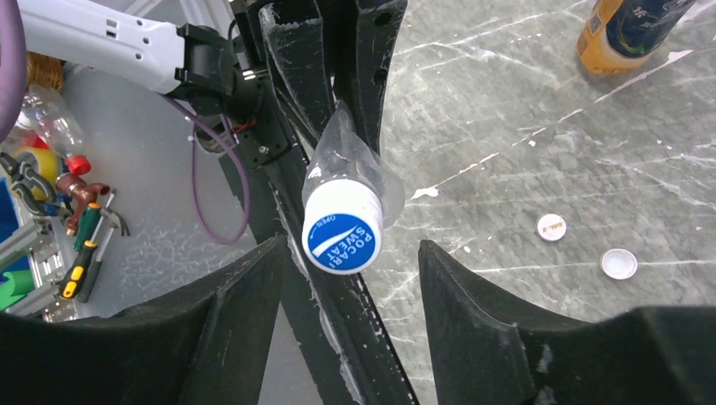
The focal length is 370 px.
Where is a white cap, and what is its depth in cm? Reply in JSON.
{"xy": [341, 240], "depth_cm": 13.2}
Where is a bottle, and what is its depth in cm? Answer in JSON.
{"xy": [354, 191], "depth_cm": 13.9}
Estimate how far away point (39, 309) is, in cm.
63.6
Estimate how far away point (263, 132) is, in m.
0.522
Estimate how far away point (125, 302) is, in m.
0.595
